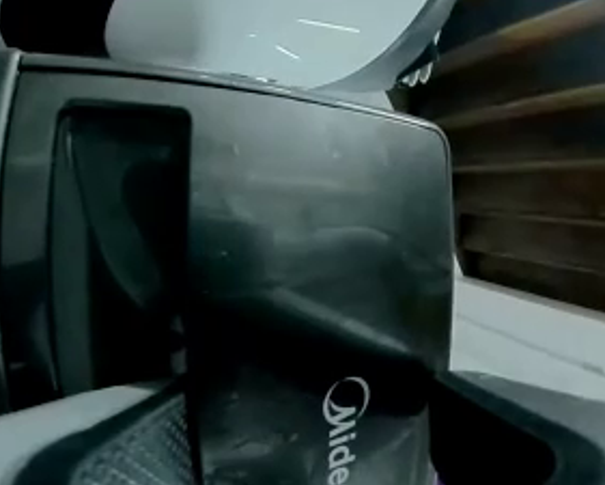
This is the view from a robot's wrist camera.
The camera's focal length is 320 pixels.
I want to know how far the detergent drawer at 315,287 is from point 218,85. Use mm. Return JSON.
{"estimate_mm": 60}
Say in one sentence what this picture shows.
It shows a close-up of the dark, glossy front of an appliance between the fingers of a gripper.
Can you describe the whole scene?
A glossy dark panel with a deep recess and pale lettering fills most of the close-up view. A shiny, pale rounded surface sits along the top edge, and brown slats are visible on the right. Dark gripper fingers reach in from the lower corners.
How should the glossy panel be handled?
Gently, to avoid scratching it.
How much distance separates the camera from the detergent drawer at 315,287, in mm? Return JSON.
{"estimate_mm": 91}
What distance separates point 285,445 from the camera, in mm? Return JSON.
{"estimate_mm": 88}
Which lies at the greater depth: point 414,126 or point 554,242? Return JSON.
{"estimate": "point 554,242"}
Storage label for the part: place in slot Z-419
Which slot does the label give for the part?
The label gives slot Z-419.
